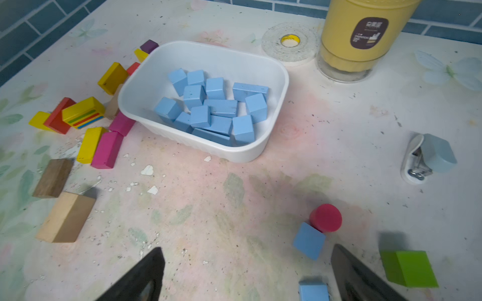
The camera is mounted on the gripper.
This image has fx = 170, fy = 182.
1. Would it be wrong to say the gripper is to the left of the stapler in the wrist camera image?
No.
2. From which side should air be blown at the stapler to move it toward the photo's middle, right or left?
Right.
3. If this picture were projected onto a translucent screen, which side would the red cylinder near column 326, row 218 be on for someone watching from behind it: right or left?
Left.
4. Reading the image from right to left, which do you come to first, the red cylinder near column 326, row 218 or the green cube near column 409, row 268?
The green cube.
